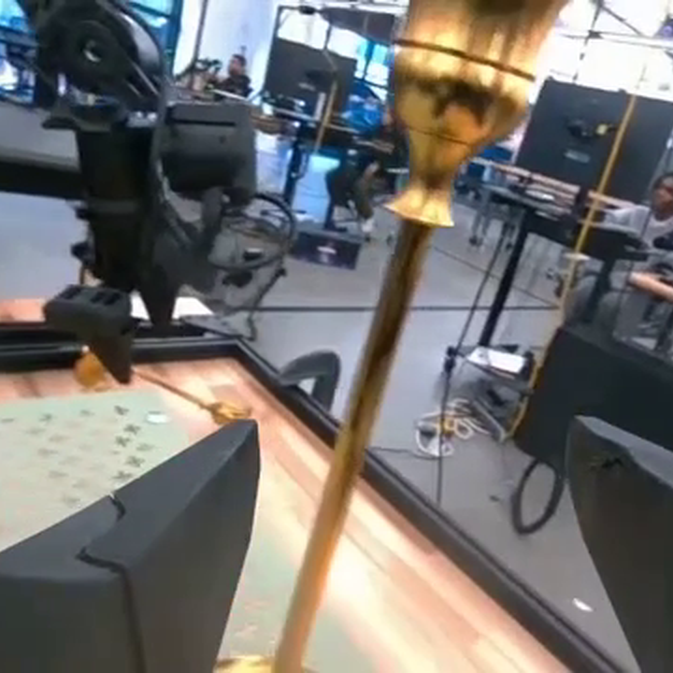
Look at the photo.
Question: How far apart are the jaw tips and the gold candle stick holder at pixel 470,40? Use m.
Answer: 0.066 meters

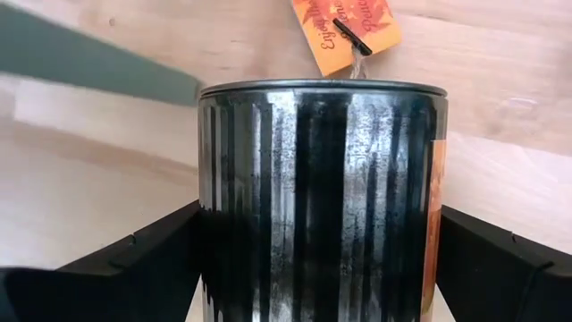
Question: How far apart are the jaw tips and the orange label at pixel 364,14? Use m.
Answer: 0.089 meters

